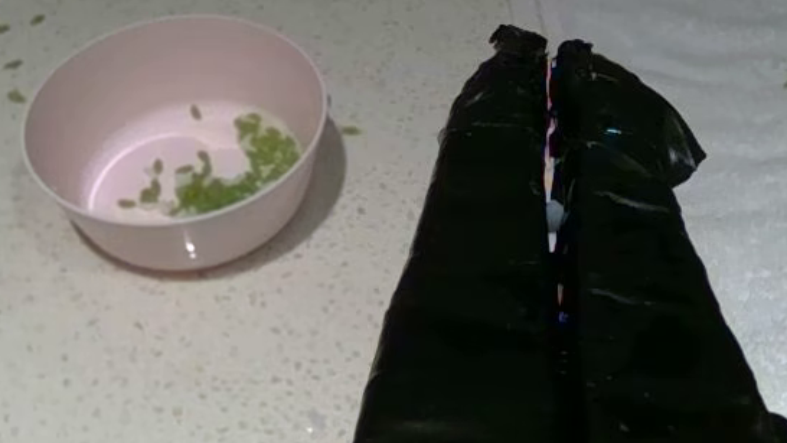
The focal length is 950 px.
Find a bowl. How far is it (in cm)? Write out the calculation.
Pixel: (137, 111)
Edges: (79, 227), (290, 41)
Size in pixels = √((290 - 79)² + (227 - 41)²) = 281 px
Physical size ≈ 11.8 cm
Distance from the camera = focal length × physical size / size in pixels = 950 × 11.8 / 281 = 39.9 cm
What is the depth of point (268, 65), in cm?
41.5
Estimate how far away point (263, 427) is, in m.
0.333
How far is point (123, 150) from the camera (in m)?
0.415
